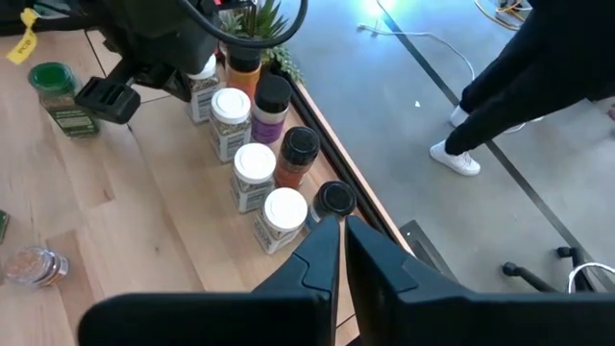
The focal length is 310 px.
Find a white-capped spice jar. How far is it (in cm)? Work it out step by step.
Pixel: (229, 129)
Edges: (210, 124), (250, 124)
Size in pixels = 250 − 210 = 40 px
Physical size ≈ 4.7 cm
Depth = focal length × physical size / size in pixels = 310 × 4.7 / 40 = 36.4 cm
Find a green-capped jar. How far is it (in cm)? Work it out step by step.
Pixel: (54, 81)
Edges: (45, 64), (83, 137)
Size in pixels = √((83 − 45)² + (137 − 64)²) = 82 px
Physical size ≈ 10.7 cm
Depth = focal length × physical size / size in pixels = 310 × 10.7 / 82 = 40.5 cm
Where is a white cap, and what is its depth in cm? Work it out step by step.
Pixel: (255, 157)
Edges: (234, 163), (275, 163)
Size in pixels = 275 − 234 = 41 px
Physical size ≈ 4.3 cm
Depth = focal length × physical size / size in pixels = 310 × 4.3 / 41 = 32.5 cm
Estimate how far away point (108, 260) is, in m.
0.39
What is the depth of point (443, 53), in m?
2.11
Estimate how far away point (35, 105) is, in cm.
46.0
